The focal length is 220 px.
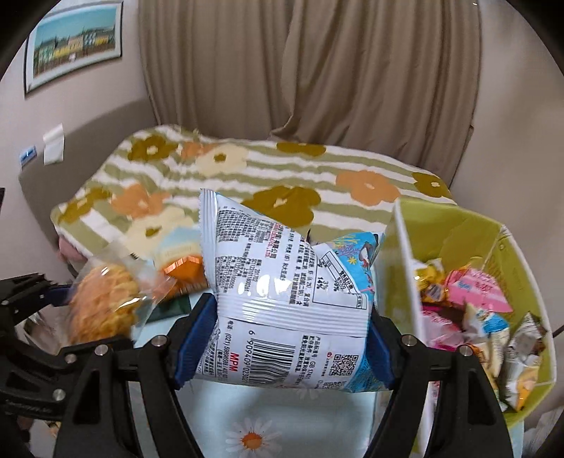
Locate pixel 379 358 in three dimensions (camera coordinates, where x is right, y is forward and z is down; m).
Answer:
(0.037, 0.068, 0.046)

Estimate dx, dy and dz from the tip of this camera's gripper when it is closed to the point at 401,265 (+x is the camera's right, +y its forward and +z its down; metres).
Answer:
(0.118, 0.064, -0.011)

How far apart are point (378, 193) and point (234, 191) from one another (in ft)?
1.835

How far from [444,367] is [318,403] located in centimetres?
18.0

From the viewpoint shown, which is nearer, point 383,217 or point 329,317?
point 329,317

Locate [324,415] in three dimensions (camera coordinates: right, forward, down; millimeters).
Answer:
(44, 168, 185)

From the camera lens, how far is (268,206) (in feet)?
2.320

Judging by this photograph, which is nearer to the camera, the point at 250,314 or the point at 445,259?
the point at 250,314

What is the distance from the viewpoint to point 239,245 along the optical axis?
3.74 inches

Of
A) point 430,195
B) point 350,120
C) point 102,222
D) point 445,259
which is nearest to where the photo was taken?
point 445,259

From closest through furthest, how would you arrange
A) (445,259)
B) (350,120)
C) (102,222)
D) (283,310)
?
(283,310) < (445,259) < (102,222) < (350,120)

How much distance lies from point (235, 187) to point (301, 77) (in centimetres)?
75.5

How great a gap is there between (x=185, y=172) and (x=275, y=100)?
68.0 centimetres

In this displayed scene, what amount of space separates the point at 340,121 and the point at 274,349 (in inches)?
52.94

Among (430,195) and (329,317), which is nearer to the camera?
(329,317)

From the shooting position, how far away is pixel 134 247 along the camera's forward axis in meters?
0.566

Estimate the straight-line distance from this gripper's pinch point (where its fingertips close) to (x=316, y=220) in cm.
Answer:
55.2

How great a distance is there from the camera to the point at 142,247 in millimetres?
568

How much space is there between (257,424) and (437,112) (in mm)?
1470

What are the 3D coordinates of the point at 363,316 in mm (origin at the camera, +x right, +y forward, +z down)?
(34, 83, 33)

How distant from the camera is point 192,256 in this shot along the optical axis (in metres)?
0.265

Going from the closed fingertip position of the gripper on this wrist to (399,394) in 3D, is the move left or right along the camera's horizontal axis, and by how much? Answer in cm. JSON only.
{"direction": "right", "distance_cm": 3.3}

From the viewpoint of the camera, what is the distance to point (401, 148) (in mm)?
1118

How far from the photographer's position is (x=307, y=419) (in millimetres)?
166

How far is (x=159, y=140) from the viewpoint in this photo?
101.5 centimetres

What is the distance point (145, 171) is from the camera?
2.719 ft

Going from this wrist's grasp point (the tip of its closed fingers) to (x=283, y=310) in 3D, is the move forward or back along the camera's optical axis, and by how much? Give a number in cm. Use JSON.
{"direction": "back", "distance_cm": 4.9}
